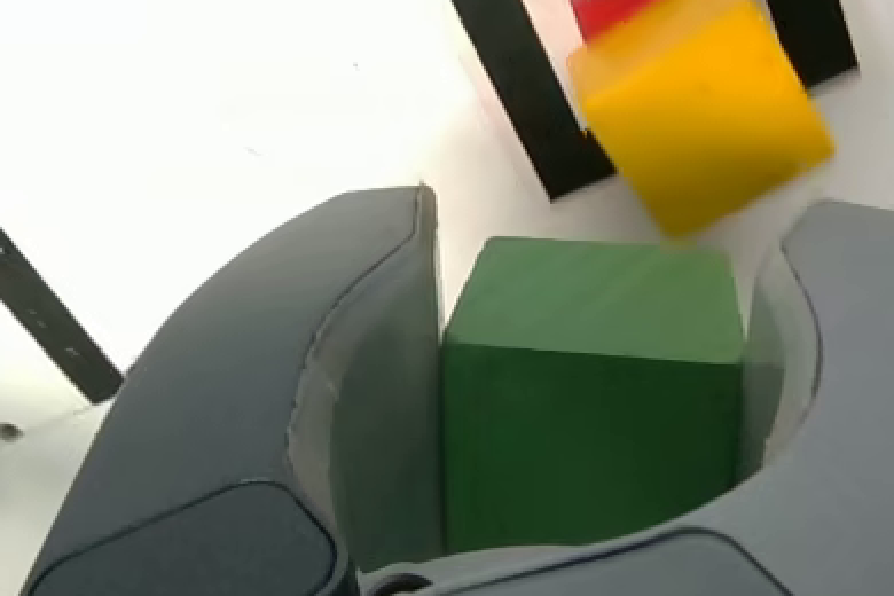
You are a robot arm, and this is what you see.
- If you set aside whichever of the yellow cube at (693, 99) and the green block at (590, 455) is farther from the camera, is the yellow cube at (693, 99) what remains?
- no
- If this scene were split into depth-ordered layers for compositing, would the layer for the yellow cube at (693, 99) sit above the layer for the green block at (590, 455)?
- no
